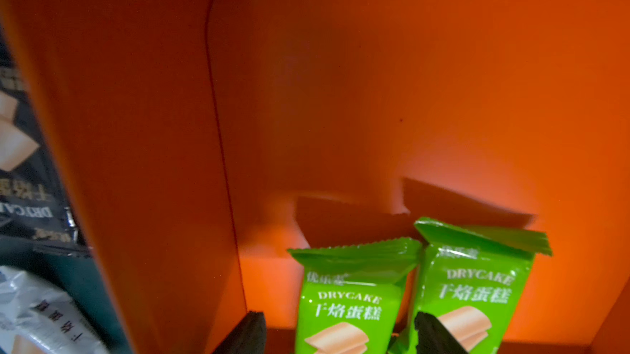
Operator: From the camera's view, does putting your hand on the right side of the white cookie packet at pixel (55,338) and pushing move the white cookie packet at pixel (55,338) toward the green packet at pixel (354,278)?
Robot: no
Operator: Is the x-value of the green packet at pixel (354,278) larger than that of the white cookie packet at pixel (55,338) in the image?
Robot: yes
